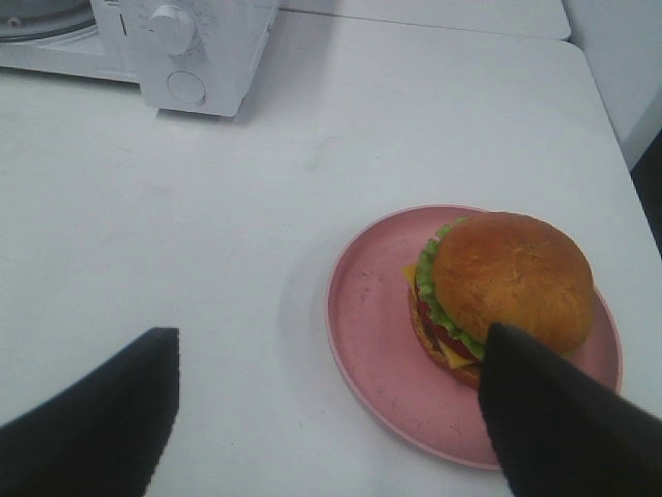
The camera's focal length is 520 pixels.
### Distance of the surface at column 221, row 472 from the lens? Answer in a sentence.
The surface at column 221, row 472 appears at a camera distance of 12.7 inches.

### Estimate the distance from the camera to the round pink plate at pixel column 372, row 310. Answer in a sentence.
The round pink plate at pixel column 372, row 310 appears at a camera distance of 15.4 inches.

### Find the distance between the burger at pixel column 507, row 285 and the camera. Answer in a sentence.
From the lens, the burger at pixel column 507, row 285 is about 12.0 inches away.

### Are the camera and the surface at column 298, row 90 more than 40 inches apart? (Y/N)
N

### The surface at column 635, row 77 is how far from the camera? Answer in a sentence.
The distance from the camera to the surface at column 635, row 77 comes out to 21.1 inches.

### In the actual world, the round pink plate at pixel column 372, row 310 is how far from the surface at column 635, row 77? Answer in a sentence.
Going straight from the round pink plate at pixel column 372, row 310 to the surface at column 635, row 77 covers 15.2 inches.

### How far into the scene is the surface at column 397, row 390, counting from the camera? Answer in a sentence.
The z-distance from the camera to the surface at column 397, row 390 is 13.9 inches.

### Give the depth of the surface at column 138, row 374 relative to the camera. Answer in a sentence.
The range from the camera to the surface at column 138, row 374 is 3.7 inches.

